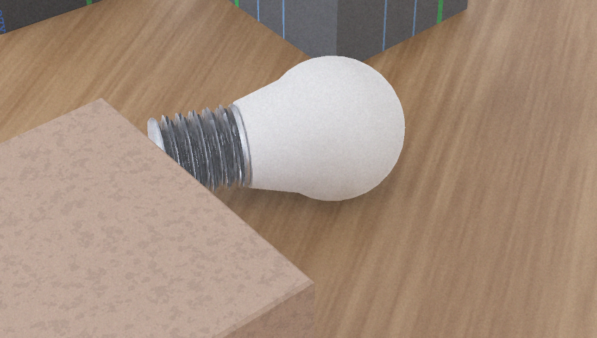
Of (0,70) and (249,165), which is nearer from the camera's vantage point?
(249,165)

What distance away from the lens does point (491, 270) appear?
348 millimetres

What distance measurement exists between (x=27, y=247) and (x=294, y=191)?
0.114 m

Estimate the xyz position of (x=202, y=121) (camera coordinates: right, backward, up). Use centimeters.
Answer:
(-2.8, -34.7, 1.4)

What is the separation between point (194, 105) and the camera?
407 mm

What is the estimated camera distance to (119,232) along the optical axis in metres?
0.264

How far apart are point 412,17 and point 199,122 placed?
0.385ft

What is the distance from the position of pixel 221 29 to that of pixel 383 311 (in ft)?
0.487

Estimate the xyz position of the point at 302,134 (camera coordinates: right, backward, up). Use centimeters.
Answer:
(0.1, -34.3, 1.0)

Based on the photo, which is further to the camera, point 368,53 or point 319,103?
point 368,53

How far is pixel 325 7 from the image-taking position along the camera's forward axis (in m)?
0.406

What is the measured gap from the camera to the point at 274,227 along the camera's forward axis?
14.25 inches

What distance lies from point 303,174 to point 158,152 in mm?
72

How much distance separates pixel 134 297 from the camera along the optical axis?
0.819 ft

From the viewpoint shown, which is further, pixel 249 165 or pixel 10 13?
pixel 10 13

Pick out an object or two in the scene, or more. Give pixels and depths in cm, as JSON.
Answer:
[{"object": "bulb", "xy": [295, 134], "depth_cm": 34.3}]

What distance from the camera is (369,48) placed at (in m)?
0.424

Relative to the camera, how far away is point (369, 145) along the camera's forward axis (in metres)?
0.344
